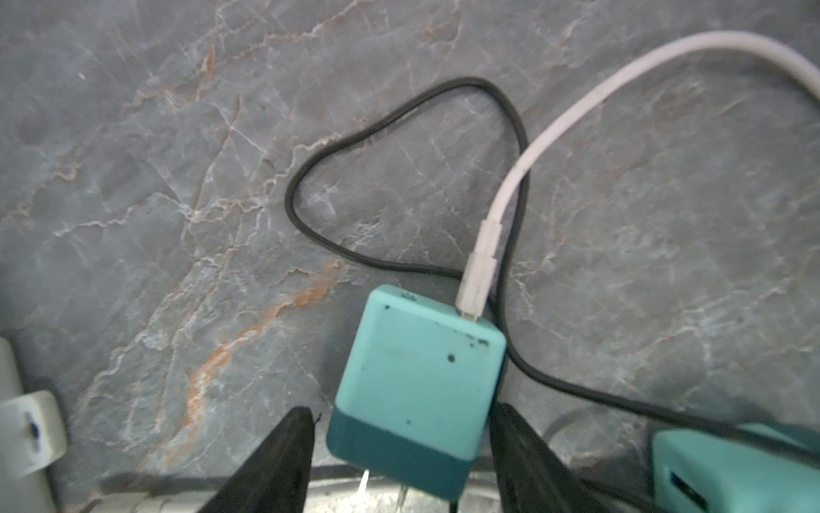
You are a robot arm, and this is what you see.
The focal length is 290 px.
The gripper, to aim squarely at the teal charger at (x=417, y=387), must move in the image up.
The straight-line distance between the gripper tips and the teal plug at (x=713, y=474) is 0.087 metres.
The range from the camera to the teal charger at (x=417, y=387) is 0.076 metres.
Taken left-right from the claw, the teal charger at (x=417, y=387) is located 0.005 metres right.
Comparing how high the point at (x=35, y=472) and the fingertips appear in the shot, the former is lower.
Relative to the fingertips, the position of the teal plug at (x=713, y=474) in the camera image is lower.
